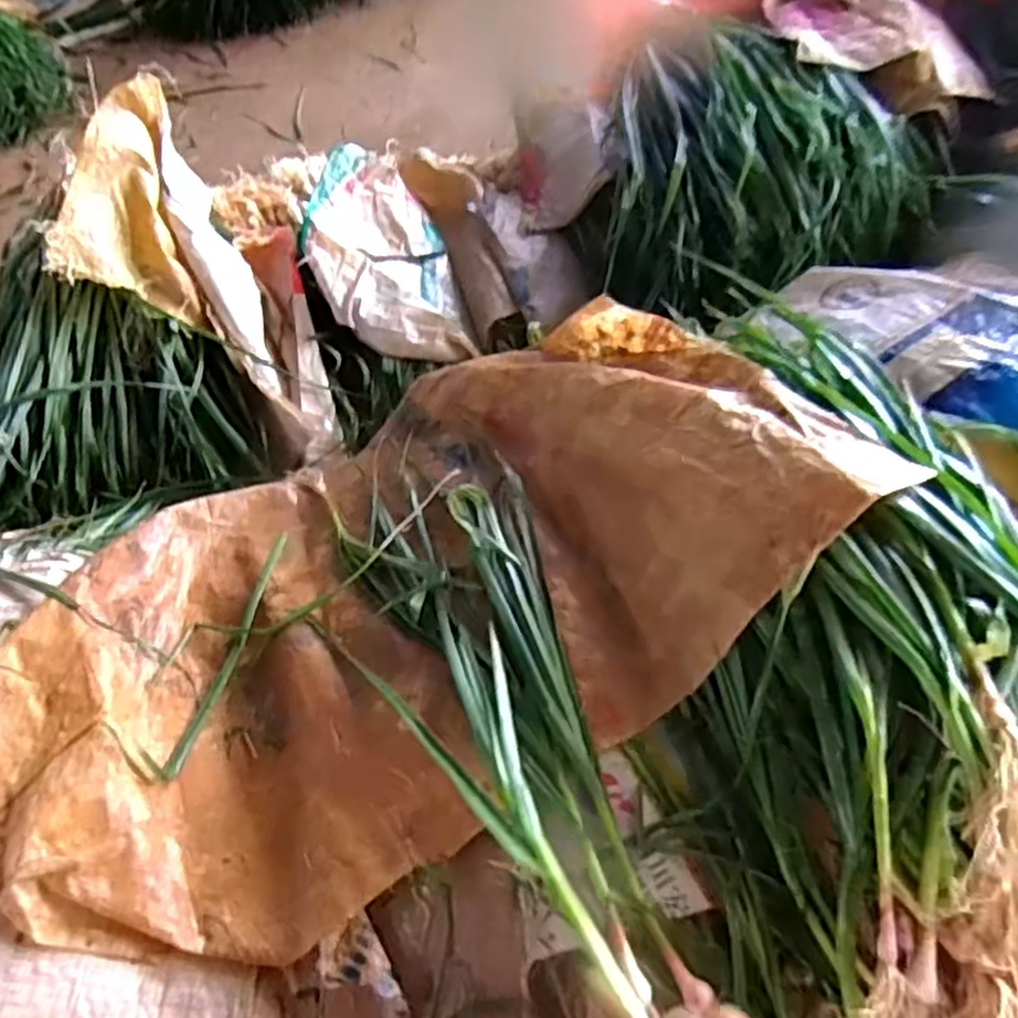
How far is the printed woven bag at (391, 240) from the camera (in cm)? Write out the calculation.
Edges: (334, 149), (452, 363)
True size ≈ 35.1 cm
Size in the image = √((452 - 334)² + (363 - 149)²) = 244 px
Focal length ≈ 750 px
Distance from the camera = focal length × true size / size in the image = 750 × 35.1 / 244 = 107.9 cm
